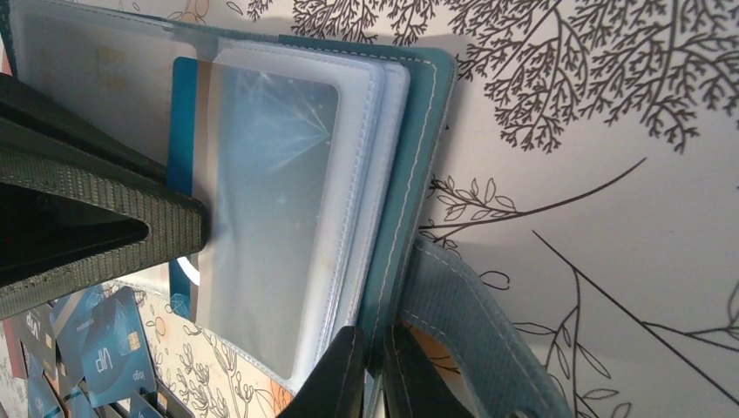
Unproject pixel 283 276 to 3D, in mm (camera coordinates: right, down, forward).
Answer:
(-24, 17, 101)

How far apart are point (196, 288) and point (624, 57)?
0.429ft

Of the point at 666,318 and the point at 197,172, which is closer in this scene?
the point at 666,318

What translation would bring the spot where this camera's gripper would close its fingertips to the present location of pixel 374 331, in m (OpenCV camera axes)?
(-0.001, -0.004, -0.002)

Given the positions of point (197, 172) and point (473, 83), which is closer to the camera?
point (473, 83)

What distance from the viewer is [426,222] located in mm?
89

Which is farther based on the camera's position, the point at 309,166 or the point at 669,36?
the point at 309,166

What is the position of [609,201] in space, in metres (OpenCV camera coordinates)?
(0.043, -0.002, 0.068)

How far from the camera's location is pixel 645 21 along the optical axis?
0.204ft

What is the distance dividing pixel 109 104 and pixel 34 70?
0.03 meters

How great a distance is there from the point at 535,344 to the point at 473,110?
2.01 inches

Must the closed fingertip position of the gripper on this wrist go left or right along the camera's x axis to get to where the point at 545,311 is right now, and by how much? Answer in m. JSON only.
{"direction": "right", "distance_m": 0.033}

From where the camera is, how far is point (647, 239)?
65 mm

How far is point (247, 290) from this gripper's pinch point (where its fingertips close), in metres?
0.04

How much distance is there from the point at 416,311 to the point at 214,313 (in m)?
0.07

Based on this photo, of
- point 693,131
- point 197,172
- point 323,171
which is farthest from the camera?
point 197,172

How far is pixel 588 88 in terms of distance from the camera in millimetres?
68

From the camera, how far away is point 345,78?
0.273 ft

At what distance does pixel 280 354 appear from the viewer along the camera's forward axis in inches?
4.18

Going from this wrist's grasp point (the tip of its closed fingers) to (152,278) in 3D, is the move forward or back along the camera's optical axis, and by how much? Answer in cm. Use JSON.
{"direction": "forward", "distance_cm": 4.0}

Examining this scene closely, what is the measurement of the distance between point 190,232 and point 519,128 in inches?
3.72

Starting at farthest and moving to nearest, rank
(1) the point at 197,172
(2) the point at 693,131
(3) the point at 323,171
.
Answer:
1. (1) the point at 197,172
2. (3) the point at 323,171
3. (2) the point at 693,131

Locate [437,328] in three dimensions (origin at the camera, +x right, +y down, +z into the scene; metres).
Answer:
(0.016, 0.027, 0.088)

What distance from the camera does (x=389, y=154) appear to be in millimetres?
83

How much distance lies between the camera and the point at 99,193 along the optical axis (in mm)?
97

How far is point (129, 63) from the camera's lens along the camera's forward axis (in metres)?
0.12
